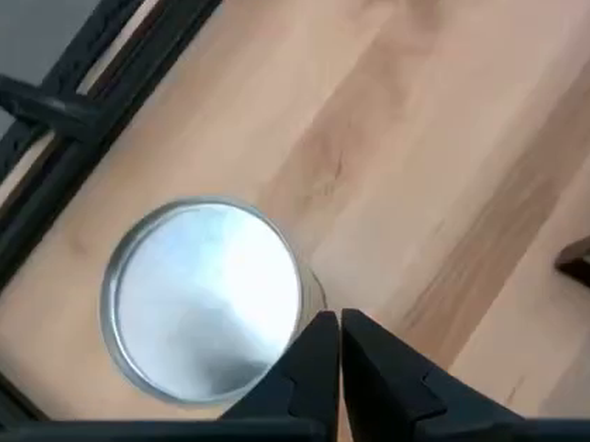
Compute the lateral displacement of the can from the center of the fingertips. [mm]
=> 35 to the left
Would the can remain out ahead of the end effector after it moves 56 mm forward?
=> No
